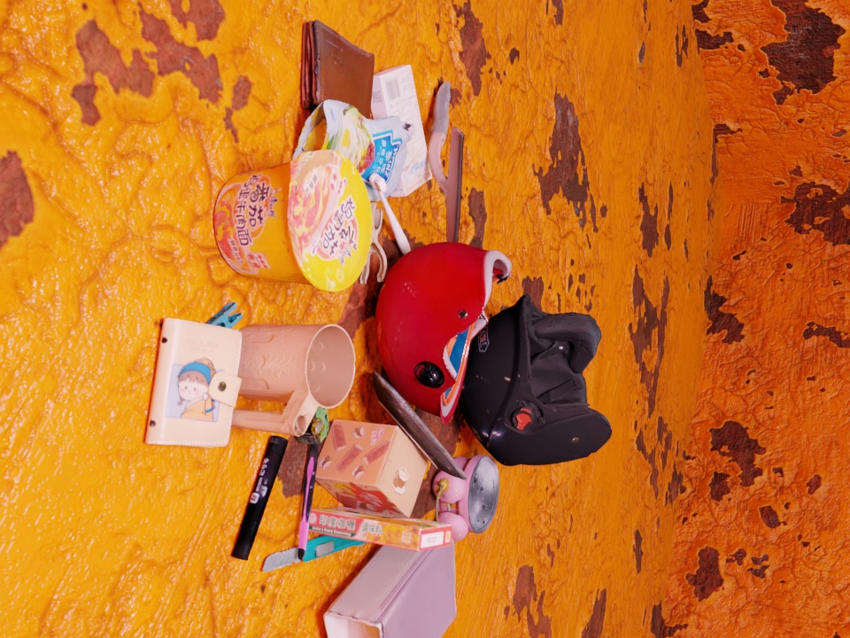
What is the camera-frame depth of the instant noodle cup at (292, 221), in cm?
81.6
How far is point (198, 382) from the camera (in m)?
0.75
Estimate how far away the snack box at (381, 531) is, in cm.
92.8
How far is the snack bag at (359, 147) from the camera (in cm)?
96.3
